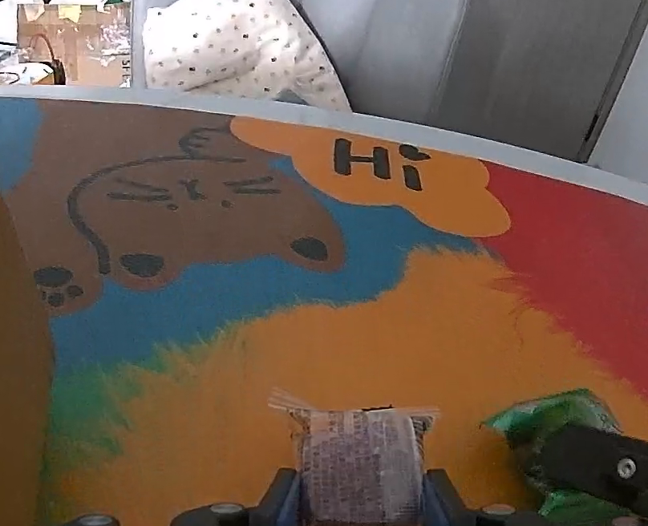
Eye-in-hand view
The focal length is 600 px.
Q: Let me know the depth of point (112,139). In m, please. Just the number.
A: 0.322
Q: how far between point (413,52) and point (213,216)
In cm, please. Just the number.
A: 61.4
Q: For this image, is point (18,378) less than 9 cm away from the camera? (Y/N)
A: N.
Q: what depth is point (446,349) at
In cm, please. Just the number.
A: 23.2
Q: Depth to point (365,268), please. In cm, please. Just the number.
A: 26.3
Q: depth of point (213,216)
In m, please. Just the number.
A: 0.277
